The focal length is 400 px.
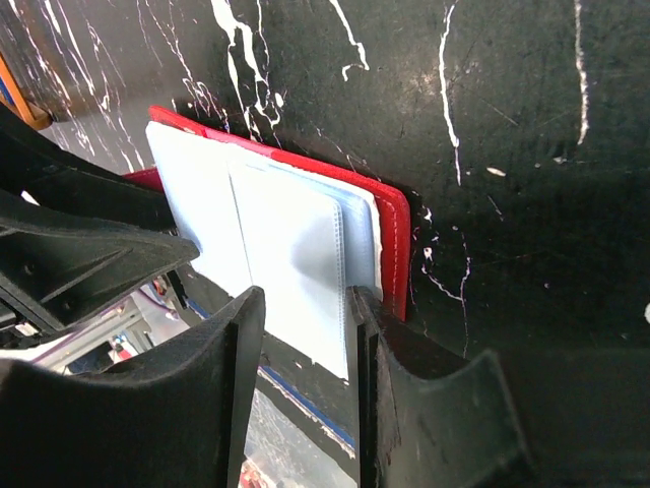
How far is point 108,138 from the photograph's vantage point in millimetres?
323

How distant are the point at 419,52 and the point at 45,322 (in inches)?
8.47

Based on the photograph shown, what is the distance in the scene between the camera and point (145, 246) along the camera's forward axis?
211 millimetres

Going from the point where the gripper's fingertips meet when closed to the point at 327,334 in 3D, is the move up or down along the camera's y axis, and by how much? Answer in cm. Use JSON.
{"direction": "down", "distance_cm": 2.1}

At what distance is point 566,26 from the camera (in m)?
0.070

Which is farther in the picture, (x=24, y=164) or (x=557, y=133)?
(x=24, y=164)

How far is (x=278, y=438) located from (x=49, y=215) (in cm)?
33.3

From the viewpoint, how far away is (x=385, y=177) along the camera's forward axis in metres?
0.120

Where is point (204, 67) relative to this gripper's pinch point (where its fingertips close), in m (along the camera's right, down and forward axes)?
(-0.042, -0.091, 0.014)

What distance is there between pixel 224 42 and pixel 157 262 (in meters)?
0.125

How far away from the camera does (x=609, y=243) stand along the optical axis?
0.082 m

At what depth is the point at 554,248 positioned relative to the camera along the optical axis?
9.2 centimetres

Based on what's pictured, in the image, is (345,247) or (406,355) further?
(345,247)

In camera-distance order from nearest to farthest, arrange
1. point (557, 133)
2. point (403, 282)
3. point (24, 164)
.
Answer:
point (557, 133) → point (403, 282) → point (24, 164)

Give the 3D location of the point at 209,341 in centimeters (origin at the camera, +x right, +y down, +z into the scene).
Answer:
(-2.7, 2.1, 9.2)

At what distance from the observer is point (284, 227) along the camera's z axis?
6.12 inches

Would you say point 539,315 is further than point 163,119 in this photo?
No

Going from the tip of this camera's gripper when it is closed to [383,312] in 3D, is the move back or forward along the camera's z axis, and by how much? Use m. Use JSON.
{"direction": "back", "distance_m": 0.036}

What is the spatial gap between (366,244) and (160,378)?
0.081m

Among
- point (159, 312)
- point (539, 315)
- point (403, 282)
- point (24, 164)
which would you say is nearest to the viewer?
point (539, 315)

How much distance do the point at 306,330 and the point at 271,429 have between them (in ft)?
0.957

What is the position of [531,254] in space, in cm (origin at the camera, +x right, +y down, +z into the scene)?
(5.0, 0.2, 9.7)

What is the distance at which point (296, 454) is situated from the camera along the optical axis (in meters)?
0.399

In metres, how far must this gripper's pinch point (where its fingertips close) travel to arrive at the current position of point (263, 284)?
0.048

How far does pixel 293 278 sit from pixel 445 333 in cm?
6.6

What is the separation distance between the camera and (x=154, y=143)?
0.201 m

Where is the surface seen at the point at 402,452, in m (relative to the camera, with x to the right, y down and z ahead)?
(0.013, 0.035, 0.067)
